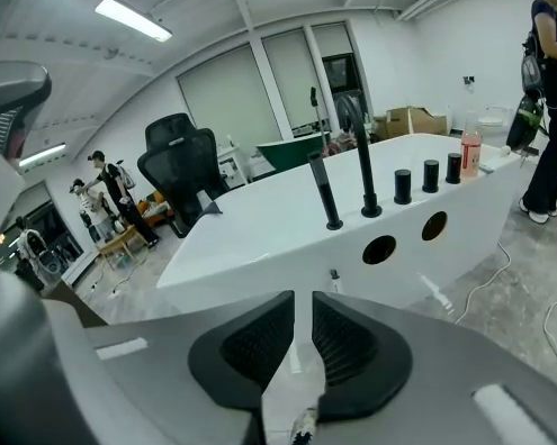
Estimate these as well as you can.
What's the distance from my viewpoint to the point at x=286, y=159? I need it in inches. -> About 96.6 inches.
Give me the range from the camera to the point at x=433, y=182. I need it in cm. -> About 32.3 centimeters.
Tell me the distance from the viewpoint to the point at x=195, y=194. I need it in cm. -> About 107.0 centimeters.
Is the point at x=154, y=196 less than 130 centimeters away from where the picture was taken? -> No.
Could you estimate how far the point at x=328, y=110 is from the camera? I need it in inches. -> About 102.5 inches.
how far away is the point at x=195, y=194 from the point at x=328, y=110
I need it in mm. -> About 2803 millimeters.
